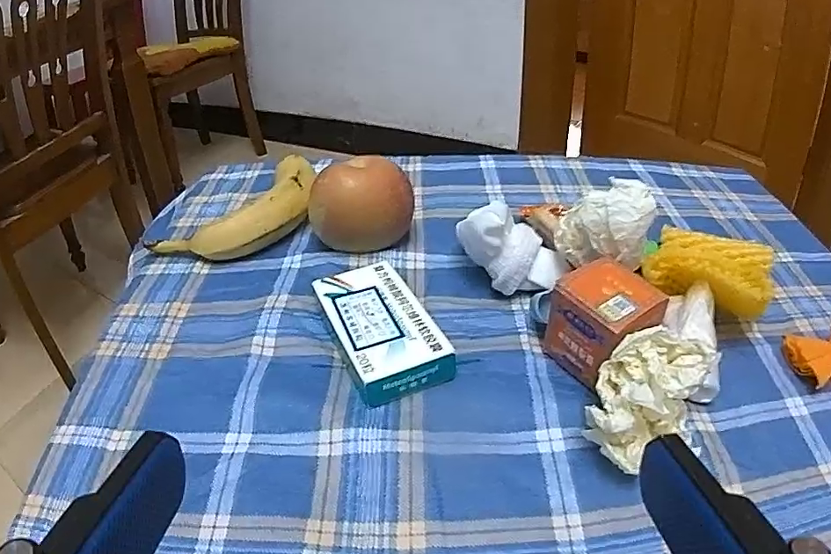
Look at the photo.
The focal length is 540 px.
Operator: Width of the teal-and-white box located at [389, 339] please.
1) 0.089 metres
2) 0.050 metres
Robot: 2
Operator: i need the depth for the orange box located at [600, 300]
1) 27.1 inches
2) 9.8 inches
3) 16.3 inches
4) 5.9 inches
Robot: 2
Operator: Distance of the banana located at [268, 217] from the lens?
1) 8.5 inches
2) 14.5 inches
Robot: 2
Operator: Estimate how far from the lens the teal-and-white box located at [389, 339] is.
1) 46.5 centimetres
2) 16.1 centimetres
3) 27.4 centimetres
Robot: 3
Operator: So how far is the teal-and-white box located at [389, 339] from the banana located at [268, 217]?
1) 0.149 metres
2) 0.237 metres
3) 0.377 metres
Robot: 1
